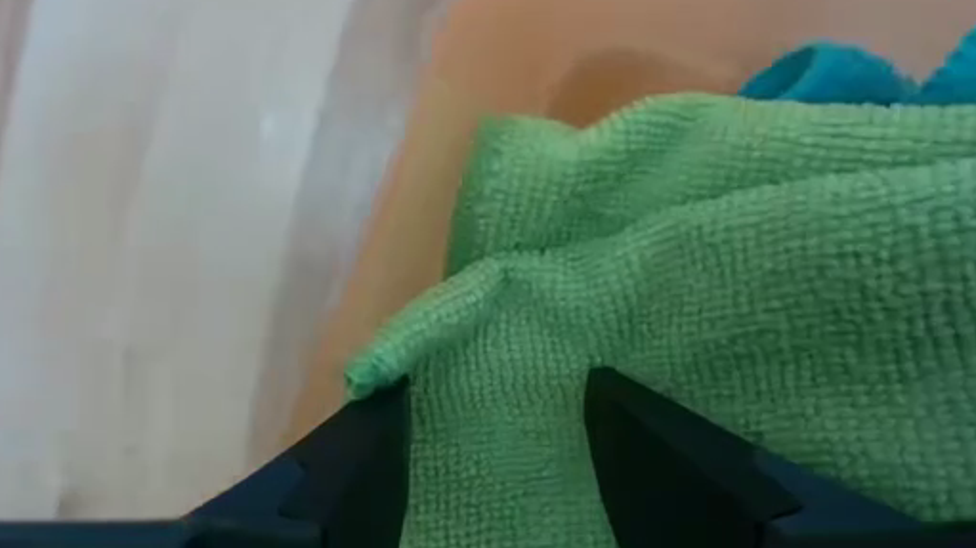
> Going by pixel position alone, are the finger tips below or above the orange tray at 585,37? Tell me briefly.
In the photo, the finger tips are below the orange tray at 585,37.
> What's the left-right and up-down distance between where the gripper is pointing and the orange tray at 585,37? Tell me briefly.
Needs 2.4cm right and 6.2cm up to point at the orange tray at 585,37.
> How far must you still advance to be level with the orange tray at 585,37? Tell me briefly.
5.9cm in the pointing direction.
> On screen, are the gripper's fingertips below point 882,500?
No.
